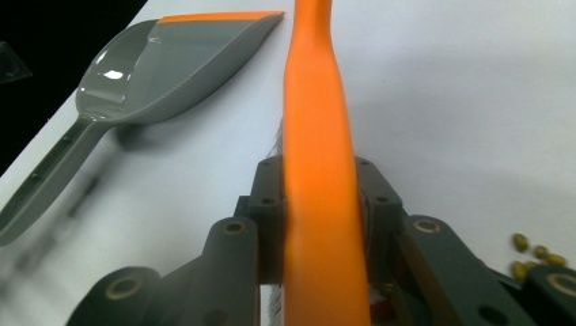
### Could you check which is nearer to the camera, the orange handle at x=317, y=169 or the point at x=57, y=296? Reply in plain English.
Should be the orange handle at x=317, y=169.

### From the camera's point of view, is the point at x=434, y=144 or the point at x=540, y=189 farther away? Reply in plain English.
The point at x=434, y=144, by depth.

### Please tell me whether the point at x=185, y=117 or the point at x=523, y=99 is farther from the camera. Reply in plain English.
The point at x=185, y=117 is deeper.

### Can you tell me which is farther away, the point at x=204, y=78 or the point at x=553, y=40? Reply in plain English.
Probably the point at x=204, y=78.

